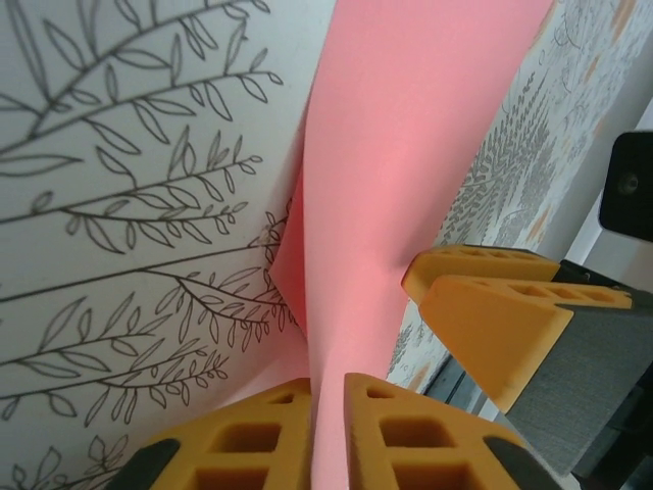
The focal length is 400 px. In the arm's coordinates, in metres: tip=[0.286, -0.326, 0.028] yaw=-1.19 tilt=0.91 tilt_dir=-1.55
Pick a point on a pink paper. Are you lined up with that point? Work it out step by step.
Pink paper: at (415, 74)
Spot straight below the gripper: (276, 354)
Gap right in the image ≈ 0.051 m
Gap up in the image ≈ 0.056 m
Image right, in the arm's axes = (cos(yaw), sin(yaw)) = (cos(-1.19), sin(-1.19)) = (0.372, -0.928)
Image up, in the arm's axes = (-sin(yaw), cos(yaw)) = (0.928, 0.372)
Move = gap right × image right + gap up × image up = 0.051 × (0.372, -0.928) + 0.056 × (0.928, 0.372) = (0.071, -0.026) m
Goal = tip + move = (0.286, -0.326) + (0.071, -0.026) = (0.357, -0.352) m
Length of the move = √(0.071² + (-0.026)²) = 0.076 m
Lined up (within 0.02 m)? 0.076 ≥ 0.02, so no
